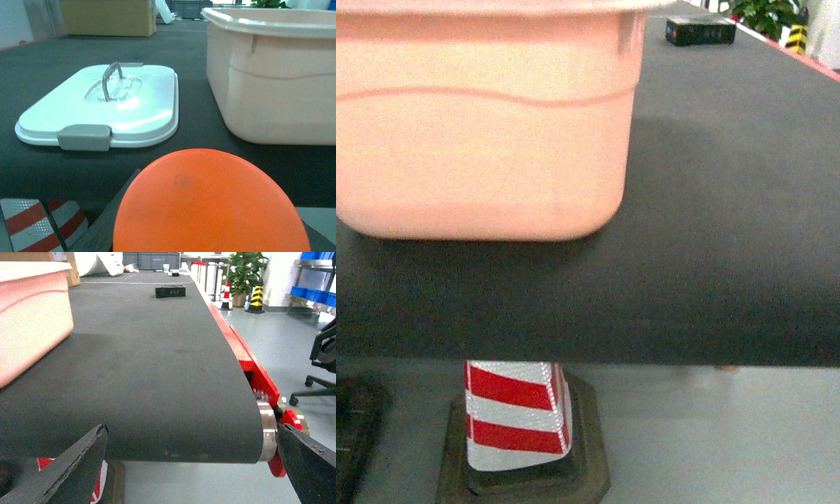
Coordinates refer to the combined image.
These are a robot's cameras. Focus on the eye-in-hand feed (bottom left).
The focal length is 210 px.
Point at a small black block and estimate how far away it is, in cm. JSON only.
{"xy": [170, 290], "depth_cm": 95.1}
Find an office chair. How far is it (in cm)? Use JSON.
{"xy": [322, 357], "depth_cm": 139.7}
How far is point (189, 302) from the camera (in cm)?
85.4
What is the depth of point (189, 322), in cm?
61.4
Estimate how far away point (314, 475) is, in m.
0.077
